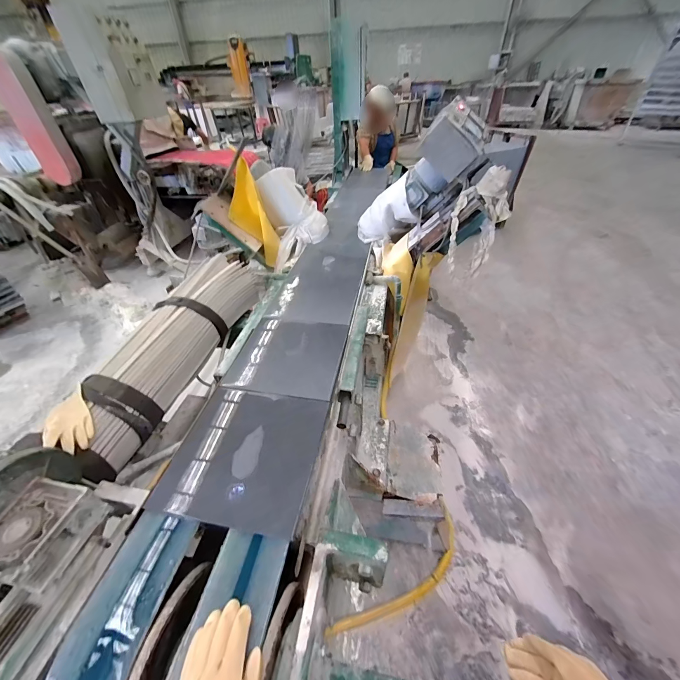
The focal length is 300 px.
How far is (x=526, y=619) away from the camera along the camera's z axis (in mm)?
1006

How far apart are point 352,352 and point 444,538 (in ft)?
2.821

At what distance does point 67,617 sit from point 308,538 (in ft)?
1.372

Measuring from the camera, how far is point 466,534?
3.920 ft

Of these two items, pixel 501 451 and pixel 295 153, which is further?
pixel 295 153

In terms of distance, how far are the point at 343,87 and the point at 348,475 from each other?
239.7 centimetres

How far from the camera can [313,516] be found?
2.319 feet

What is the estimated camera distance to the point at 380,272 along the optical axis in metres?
1.312

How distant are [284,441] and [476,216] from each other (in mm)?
1111

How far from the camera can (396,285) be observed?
4.177 ft

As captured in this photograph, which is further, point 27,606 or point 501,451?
point 501,451

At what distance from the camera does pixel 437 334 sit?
205.2cm

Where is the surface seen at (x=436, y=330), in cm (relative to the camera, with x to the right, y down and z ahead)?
(65.5, -6.3, 207.2)

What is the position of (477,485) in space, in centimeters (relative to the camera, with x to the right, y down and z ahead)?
(59.9, 63.5, 133.1)

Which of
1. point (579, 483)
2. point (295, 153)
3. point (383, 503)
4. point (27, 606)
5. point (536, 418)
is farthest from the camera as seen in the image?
point (295, 153)

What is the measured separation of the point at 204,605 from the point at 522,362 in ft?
6.418

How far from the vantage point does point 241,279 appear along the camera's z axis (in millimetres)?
1263

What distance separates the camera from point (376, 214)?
1.412m

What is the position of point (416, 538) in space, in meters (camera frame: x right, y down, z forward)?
(0.264, 0.684, 1.051)

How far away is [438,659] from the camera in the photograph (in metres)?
0.952

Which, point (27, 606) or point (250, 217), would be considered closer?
point (27, 606)

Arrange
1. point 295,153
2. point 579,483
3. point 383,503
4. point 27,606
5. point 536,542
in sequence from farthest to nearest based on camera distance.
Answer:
point 295,153
point 579,483
point 536,542
point 383,503
point 27,606

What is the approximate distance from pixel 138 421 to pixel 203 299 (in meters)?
0.469
